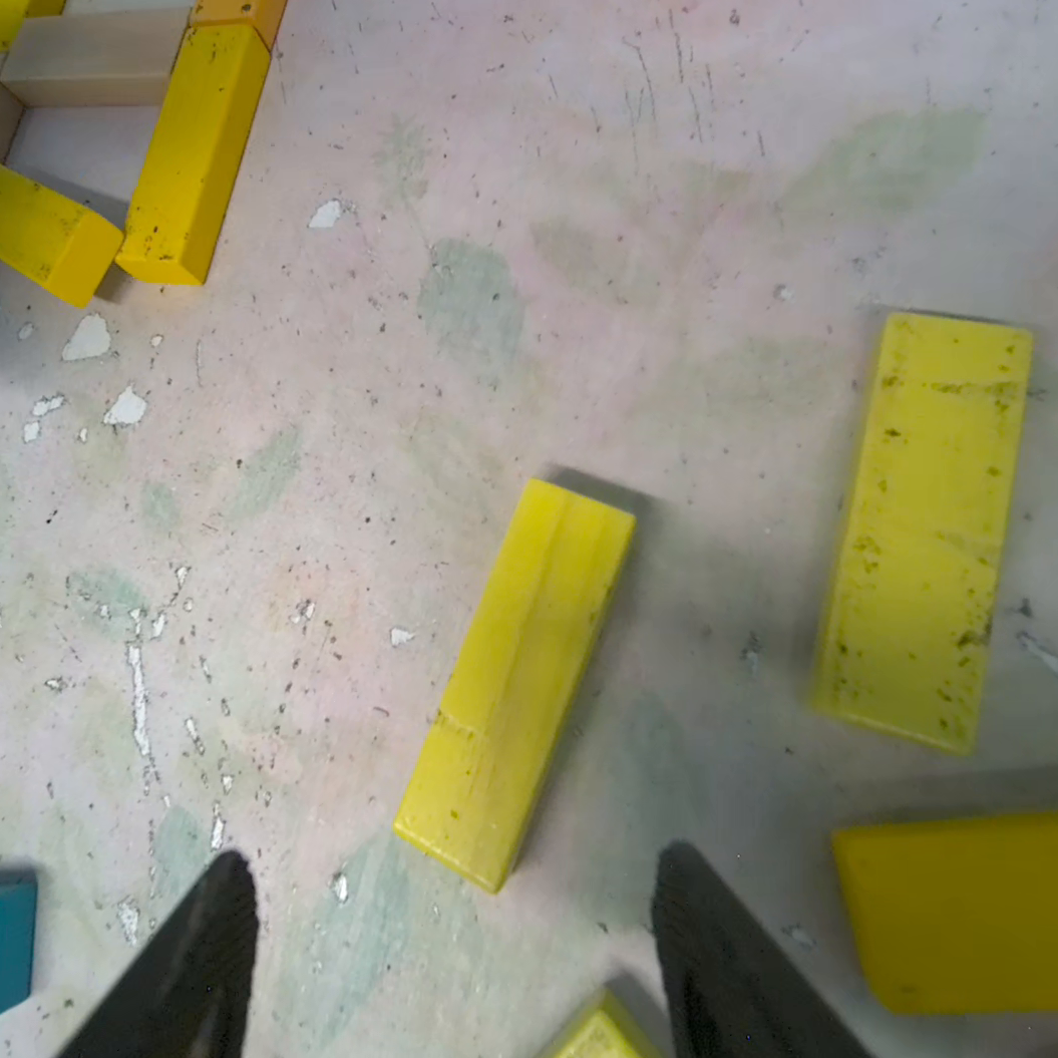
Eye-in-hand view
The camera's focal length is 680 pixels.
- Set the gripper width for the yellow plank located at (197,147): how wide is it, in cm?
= 3.3
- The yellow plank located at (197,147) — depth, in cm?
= 24.1
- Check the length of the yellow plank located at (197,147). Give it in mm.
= 95
